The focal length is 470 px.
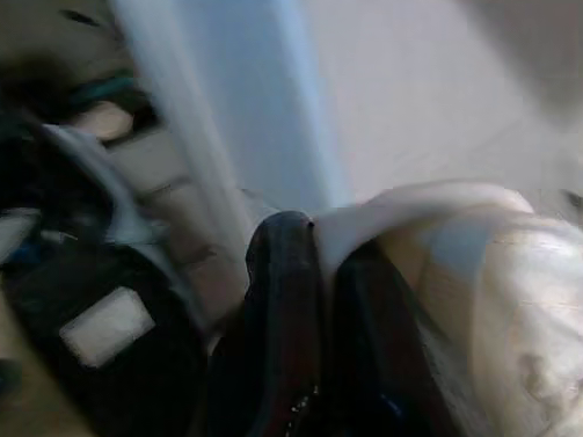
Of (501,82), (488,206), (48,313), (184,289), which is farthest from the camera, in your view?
(184,289)

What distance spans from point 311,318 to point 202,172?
309 mm

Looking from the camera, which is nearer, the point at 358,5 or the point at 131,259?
the point at 358,5

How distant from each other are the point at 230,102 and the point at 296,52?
96mm

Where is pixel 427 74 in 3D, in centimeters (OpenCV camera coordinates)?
(6.9, -7.3, 23.8)

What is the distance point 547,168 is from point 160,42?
10.77 inches

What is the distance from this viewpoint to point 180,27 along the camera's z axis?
288mm

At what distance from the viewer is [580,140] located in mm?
329

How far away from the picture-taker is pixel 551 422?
79 mm

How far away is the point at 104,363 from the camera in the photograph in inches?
16.74

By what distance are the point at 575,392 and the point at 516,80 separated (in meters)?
0.24

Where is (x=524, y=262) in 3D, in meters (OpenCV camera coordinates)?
(0.041, 0.008, 0.084)

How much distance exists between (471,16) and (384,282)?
8.64 inches

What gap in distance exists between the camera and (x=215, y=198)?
373mm

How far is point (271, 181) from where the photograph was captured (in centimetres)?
29.5

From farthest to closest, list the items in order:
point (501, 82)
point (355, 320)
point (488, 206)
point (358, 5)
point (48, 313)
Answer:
point (48, 313) → point (501, 82) → point (358, 5) → point (488, 206) → point (355, 320)

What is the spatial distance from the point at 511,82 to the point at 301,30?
0.15 meters

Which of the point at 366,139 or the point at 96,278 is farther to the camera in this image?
the point at 96,278

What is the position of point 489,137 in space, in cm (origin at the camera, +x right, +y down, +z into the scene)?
(11.8, -4.8, 28.1)

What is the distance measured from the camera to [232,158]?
1.093 feet

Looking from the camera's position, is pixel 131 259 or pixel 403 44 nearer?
pixel 403 44

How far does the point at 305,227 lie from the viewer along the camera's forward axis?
81 mm

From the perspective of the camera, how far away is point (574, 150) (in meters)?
0.33
